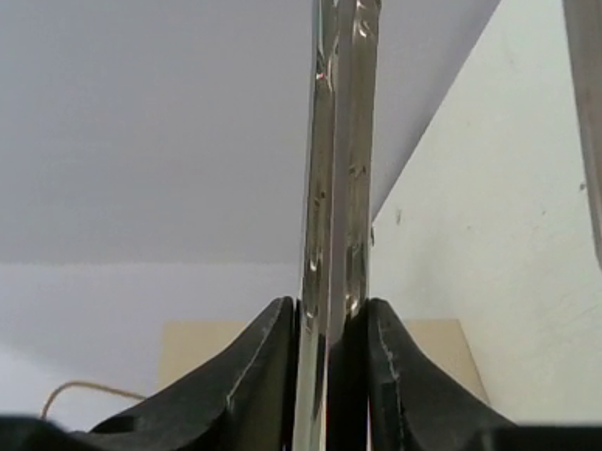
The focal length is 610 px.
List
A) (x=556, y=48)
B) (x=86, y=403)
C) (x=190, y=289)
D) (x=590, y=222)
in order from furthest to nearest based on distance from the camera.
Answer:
1. (x=190, y=289)
2. (x=86, y=403)
3. (x=556, y=48)
4. (x=590, y=222)

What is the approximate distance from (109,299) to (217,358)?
1.061m

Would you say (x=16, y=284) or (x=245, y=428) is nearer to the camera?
(x=245, y=428)

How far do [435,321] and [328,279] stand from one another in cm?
51.3

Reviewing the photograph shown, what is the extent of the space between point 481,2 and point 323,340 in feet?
1.674

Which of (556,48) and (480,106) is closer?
(556,48)

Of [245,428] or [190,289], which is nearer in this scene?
[245,428]

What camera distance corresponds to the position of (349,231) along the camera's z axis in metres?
0.135

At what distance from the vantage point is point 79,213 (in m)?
0.940

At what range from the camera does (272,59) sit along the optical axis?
0.623 m

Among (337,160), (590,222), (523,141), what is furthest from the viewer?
(523,141)

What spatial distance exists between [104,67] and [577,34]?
0.444m

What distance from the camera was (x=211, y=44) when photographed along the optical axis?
59.8cm

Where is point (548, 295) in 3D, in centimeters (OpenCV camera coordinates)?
(19.3, 5.4, 45.6)

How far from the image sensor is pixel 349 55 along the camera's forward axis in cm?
14.9

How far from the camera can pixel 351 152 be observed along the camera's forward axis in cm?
14.1

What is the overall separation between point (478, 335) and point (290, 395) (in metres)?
0.506

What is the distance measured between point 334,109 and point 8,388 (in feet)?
3.458

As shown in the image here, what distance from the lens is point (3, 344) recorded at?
1.058m

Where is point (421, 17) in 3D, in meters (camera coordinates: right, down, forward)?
(0.114, -0.196, 0.570)

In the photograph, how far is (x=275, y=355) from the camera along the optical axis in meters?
0.107

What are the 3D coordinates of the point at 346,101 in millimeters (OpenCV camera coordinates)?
(11, -29, 145)

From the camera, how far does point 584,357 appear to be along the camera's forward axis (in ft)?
1.331
